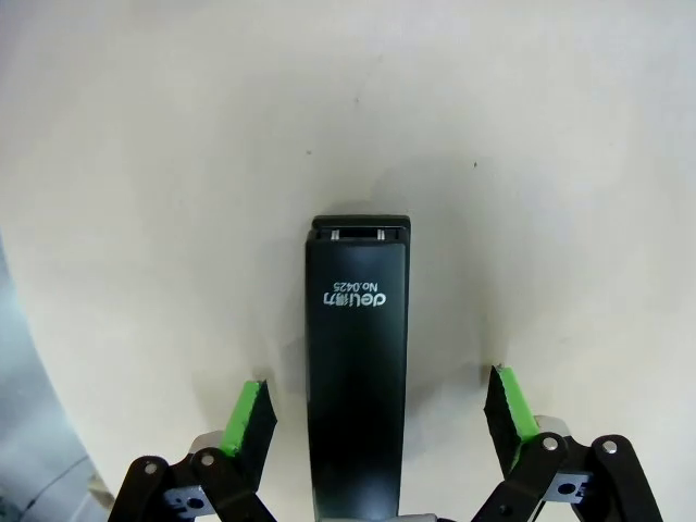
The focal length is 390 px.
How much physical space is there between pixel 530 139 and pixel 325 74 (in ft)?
0.24

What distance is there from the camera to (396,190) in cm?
12.8

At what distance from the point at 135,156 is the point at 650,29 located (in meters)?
0.21

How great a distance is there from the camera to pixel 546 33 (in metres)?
0.10

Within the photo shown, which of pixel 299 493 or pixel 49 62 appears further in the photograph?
pixel 299 493

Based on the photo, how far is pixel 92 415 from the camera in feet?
0.58

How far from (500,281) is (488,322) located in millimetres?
17

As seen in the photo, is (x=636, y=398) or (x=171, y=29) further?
(x=636, y=398)

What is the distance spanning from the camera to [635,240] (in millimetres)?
129

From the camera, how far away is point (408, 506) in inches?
7.24

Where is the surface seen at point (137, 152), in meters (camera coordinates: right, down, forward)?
(-0.082, -0.048, 0.126)

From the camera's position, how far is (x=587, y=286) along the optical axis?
136 millimetres

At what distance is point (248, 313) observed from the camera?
147 millimetres

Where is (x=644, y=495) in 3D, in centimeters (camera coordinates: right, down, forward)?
(7.0, 5.2, 6.6)

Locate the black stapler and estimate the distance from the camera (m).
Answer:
[357,327], 0.098 m

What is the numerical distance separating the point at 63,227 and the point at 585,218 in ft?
0.70

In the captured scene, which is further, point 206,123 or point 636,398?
point 636,398

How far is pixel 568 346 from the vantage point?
5.75 inches
